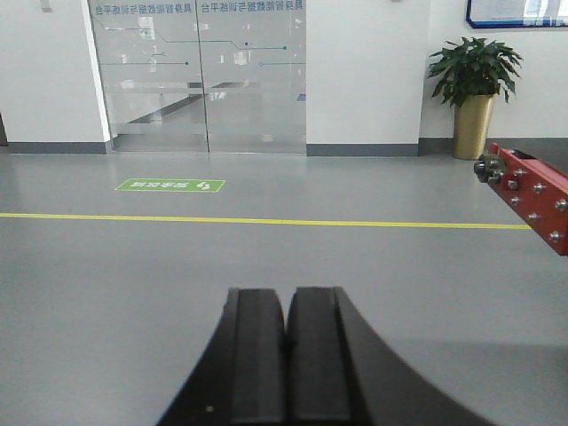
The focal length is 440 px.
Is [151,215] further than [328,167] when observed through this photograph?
No

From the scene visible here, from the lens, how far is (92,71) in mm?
3707

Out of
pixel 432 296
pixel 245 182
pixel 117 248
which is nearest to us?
pixel 432 296

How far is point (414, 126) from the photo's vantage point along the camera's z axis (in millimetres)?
3603

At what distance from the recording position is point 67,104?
3.817 metres

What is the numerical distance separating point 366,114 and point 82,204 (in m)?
2.238

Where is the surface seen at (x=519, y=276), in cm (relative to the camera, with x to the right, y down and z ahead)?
(98.3, 32.8, 185.2)

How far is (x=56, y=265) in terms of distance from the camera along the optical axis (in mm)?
2044

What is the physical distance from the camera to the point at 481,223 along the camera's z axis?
2.368m

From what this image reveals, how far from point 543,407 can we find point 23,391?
4.897 feet

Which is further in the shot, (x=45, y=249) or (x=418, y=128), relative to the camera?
(x=418, y=128)

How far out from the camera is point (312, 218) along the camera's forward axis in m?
2.479

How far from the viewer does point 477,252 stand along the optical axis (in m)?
2.060

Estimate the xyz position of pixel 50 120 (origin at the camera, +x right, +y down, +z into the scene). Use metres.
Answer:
(-2.046, -0.682, 3.881)

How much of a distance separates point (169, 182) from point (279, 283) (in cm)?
161.8

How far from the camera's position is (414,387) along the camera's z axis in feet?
0.287

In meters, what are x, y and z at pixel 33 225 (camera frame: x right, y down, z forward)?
(-1.403, 0.156, 2.481)

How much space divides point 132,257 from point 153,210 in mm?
605

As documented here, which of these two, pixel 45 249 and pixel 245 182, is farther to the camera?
pixel 245 182

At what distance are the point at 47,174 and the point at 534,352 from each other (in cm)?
337.2

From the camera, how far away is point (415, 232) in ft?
7.493

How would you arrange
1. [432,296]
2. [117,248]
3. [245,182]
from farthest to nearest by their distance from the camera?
1. [245,182]
2. [117,248]
3. [432,296]

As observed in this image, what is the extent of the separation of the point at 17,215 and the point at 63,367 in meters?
1.587
